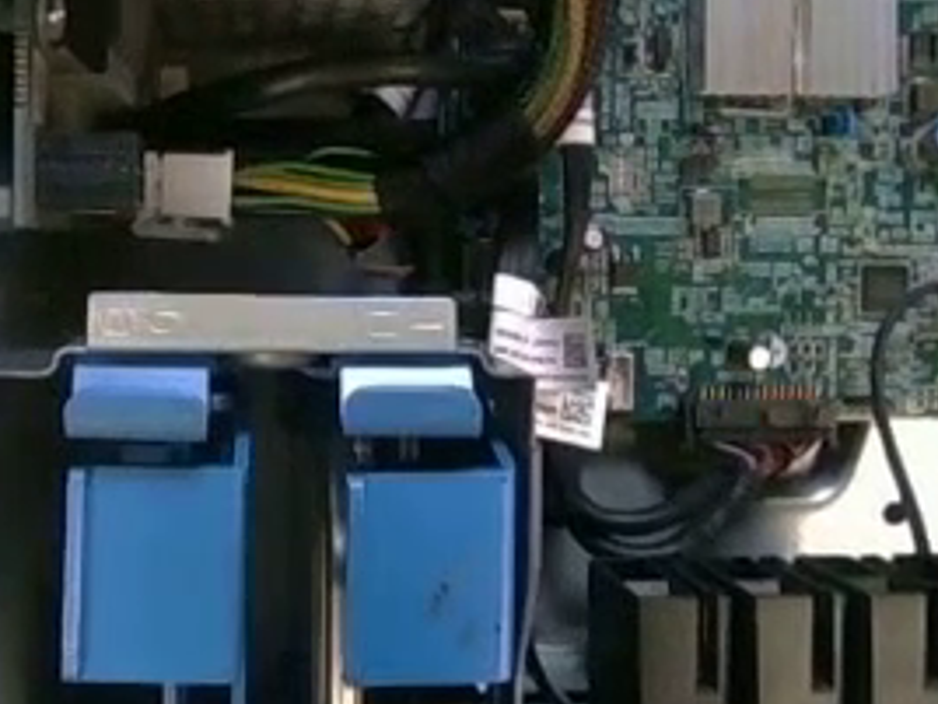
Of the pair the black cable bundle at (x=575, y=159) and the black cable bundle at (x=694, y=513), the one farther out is the black cable bundle at (x=694, y=513).
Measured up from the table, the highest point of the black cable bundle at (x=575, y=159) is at 8.4cm.
